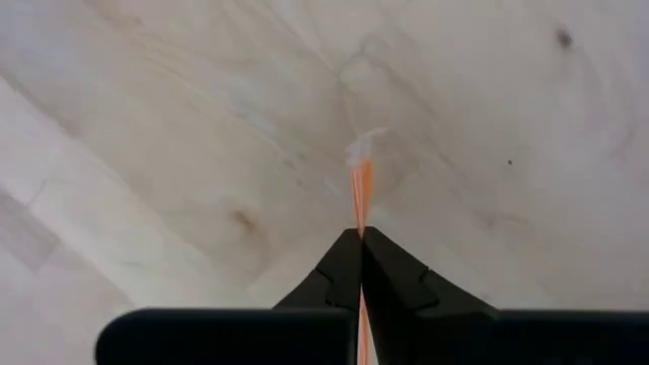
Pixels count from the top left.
Estimate depth: pixel <84, 170>.
A) 23cm B) 13cm
Answer: B) 13cm
camera to the thin orange utensil at <360, 188> distance pls
A) 12cm B) 20cm
Answer: A) 12cm
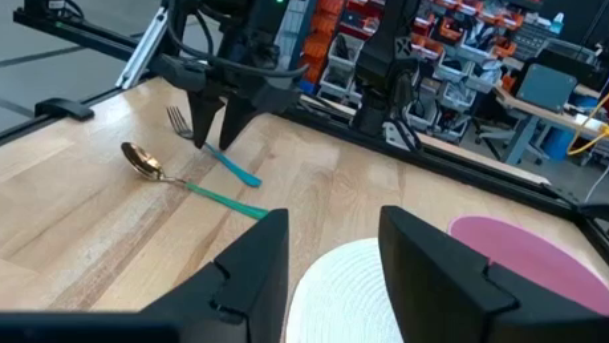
Estimate depth: pixel <134, 233>.
A) 54cm B) 37cm
Answer: B) 37cm
camera to pixel <577, 129> distance pls
A) 416cm B) 206cm C) 839cm
Answer: B) 206cm
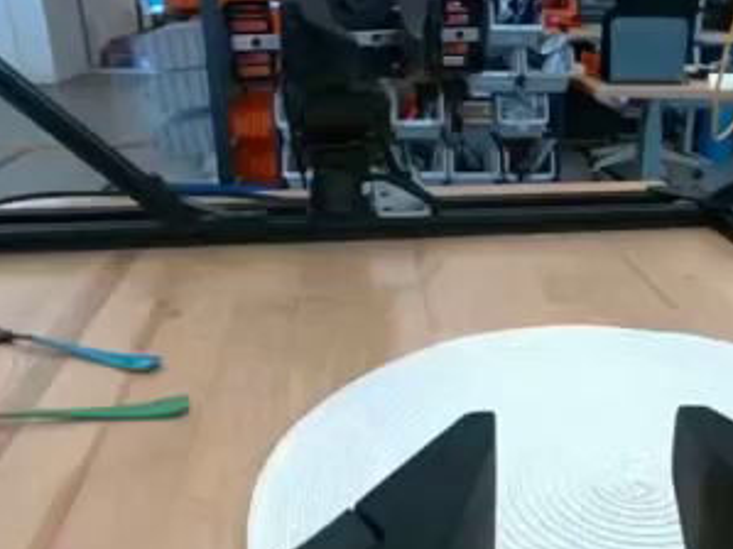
Estimate depth: the spoon at <15, 415>.
A) 184cm B) 48cm C) 24cm D) 94cm
Answer: B) 48cm
camera to pixel <226, 40> distance pls
A) 59cm B) 557cm C) 264cm D) 125cm
Answer: C) 264cm
